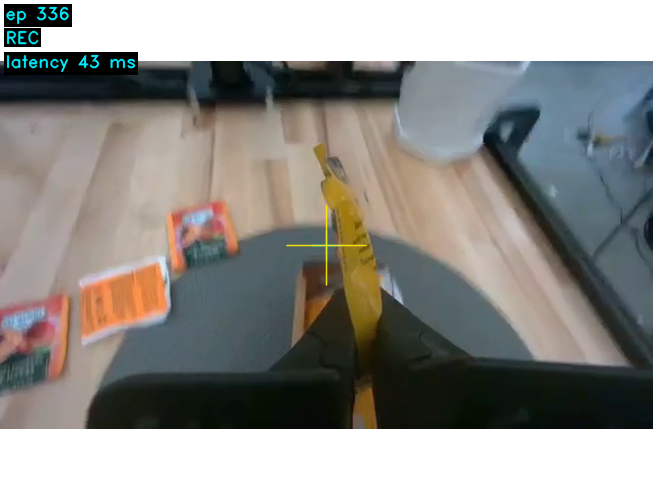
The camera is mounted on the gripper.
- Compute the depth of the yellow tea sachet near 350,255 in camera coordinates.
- Estimated at 93 mm.
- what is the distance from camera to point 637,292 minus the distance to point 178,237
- Around 998 mm, I think.
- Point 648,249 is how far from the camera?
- Looks like 1497 mm.
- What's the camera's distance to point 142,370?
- It's 265 mm away.
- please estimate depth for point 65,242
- Looks like 329 mm.
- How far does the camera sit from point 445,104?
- I'd estimate 387 mm.
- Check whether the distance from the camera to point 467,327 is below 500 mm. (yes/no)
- Yes
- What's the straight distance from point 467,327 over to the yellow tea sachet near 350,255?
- roughly 264 mm
